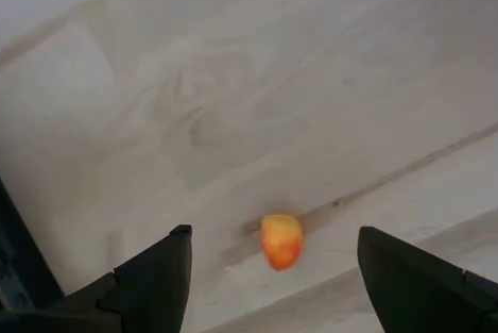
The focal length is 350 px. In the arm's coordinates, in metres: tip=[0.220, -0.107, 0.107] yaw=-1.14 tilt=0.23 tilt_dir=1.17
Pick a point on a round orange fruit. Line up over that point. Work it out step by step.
Round orange fruit: at (279, 225)
Where the gripper would land: (286, 174)
Gap right in the picture ≈ -0.004 m
Gap up in the picture ≈ -0.029 m
Picture right, in the arm's axes = (cos(yaw), sin(yaw)) = (cos(-1.14), sin(-1.14)) = (0.418, -0.909)
Picture up, in the arm's axes = (-sin(yaw), cos(yaw)) = (0.909, 0.418)
Move = gap right × picture right + gap up × picture up = -0.004 × (0.418, -0.909) + (-0.029) × (0.909, 0.418) = (-0.028, -0.008) m
Target = tip + move = (0.220, -0.107) + (-0.028, -0.008) = (0.192, -0.115) m
Length of the move = √((-0.028)² + (-0.008)²) = 0.029 m
Already lined up (within 0.02 m)? 0.029 ≥ 0.02, so no
